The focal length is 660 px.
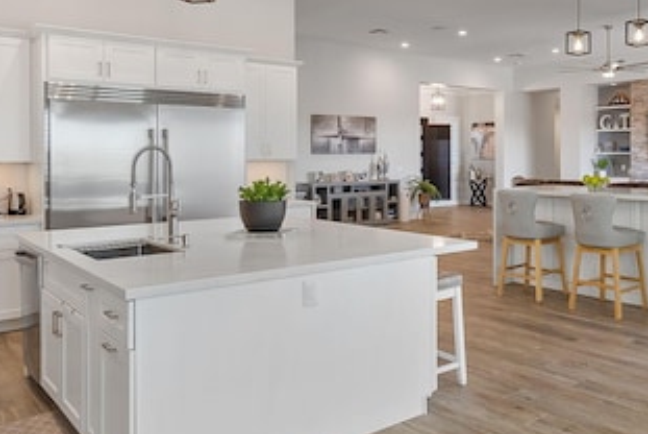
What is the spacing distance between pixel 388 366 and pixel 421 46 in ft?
29.0

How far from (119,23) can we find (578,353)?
452 centimetres

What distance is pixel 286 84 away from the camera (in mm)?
6508

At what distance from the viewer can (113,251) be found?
3443mm

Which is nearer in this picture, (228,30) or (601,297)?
(601,297)

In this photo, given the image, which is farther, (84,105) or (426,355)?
(84,105)

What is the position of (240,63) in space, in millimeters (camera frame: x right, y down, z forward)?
(-710, -1367, 5984)

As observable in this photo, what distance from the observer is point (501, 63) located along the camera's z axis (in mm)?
12905

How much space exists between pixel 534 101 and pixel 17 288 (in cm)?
1184

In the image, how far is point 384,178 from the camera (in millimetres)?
11483

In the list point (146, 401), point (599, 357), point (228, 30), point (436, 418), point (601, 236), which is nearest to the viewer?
point (146, 401)

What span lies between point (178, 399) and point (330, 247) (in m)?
0.93

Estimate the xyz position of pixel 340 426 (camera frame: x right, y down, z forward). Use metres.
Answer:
(0.09, 0.90, 3.03)

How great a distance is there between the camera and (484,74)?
12868 mm

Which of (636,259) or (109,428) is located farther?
(636,259)

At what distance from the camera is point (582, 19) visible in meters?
8.72

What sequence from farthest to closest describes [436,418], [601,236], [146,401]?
[601,236]
[436,418]
[146,401]

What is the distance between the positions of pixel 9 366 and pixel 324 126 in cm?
699

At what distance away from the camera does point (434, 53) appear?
11.7m

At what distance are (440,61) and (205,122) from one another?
297 inches

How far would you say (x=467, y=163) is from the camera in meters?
15.3

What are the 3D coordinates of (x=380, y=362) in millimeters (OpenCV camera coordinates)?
(273, 653, 3118)

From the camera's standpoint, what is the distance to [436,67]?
12.2m
